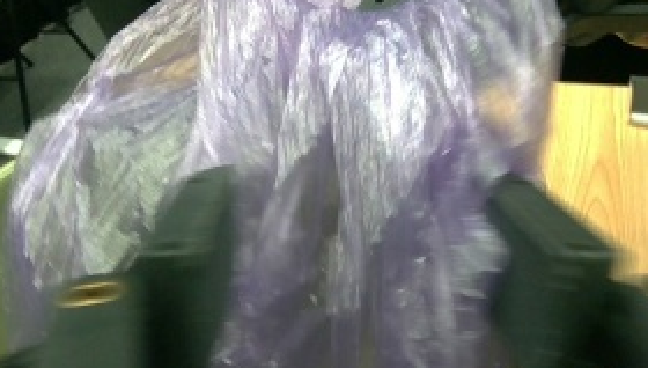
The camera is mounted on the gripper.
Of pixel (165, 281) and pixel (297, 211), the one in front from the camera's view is pixel (165, 281).
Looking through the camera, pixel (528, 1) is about 97mm away.
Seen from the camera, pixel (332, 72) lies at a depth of 107mm.
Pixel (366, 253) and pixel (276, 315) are 21mm apart.
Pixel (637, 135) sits 408mm from the camera.
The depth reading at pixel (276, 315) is 93mm.
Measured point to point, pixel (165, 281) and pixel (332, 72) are 57mm apart.
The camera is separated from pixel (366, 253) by 95mm.
